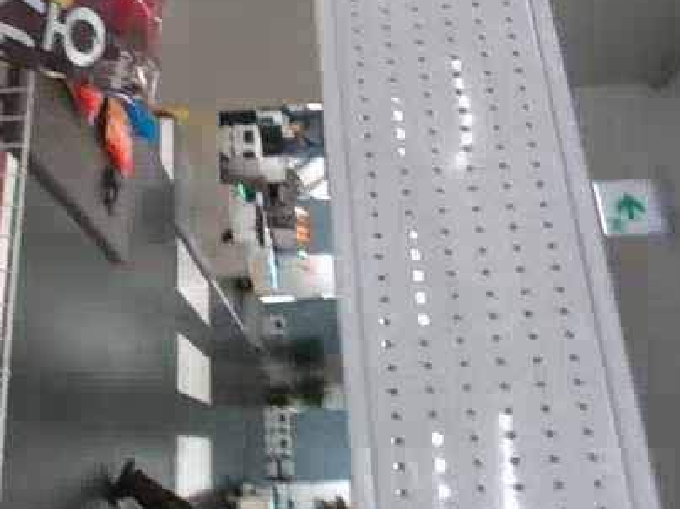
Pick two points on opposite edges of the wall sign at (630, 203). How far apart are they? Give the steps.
Actual size ≈ 20.9 cm
Opposite edges: (628, 180), (633, 237)
Apparent size = √((633 - 628)² + (237 - 180)²) = 57 px
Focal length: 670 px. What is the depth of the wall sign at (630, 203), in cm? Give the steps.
Depth = focal length × actual size / apparent size = 670 × 20.9 / 57 = 245.7 cm
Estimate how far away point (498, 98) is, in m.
0.515
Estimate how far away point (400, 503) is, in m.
0.427
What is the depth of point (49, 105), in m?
1.369
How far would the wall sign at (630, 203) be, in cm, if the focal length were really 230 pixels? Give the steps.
Depth = focal length × actual size / apparent size = 230 × 20.9 / 57 = 84.3 cm
